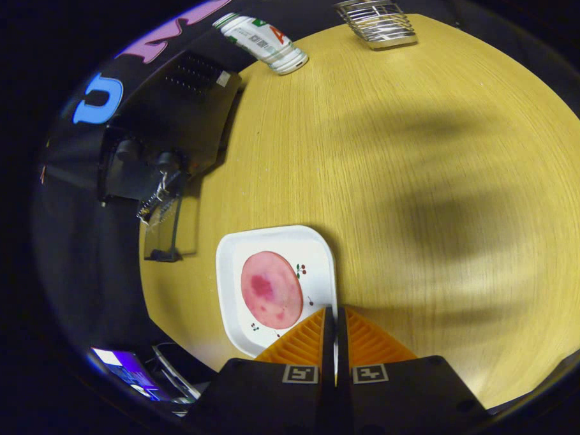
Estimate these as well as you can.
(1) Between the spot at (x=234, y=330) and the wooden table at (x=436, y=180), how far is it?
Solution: 27.4 cm
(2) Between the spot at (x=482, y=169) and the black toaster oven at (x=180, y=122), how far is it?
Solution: 33.7 cm
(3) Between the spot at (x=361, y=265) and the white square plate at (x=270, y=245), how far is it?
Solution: 9.4 cm
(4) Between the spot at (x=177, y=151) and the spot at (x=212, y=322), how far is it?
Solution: 29.1 cm
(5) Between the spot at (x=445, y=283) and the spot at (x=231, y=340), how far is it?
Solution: 23.7 cm
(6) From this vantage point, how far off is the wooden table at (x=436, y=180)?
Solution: 11.8 cm
